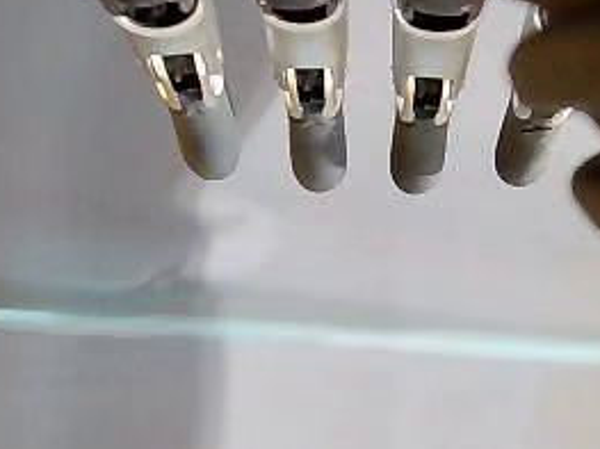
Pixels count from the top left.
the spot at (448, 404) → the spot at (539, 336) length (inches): 5.7
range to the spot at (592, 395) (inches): 33.0
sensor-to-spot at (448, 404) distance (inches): 33.3
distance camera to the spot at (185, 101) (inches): 6.6
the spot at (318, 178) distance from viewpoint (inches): 8.7
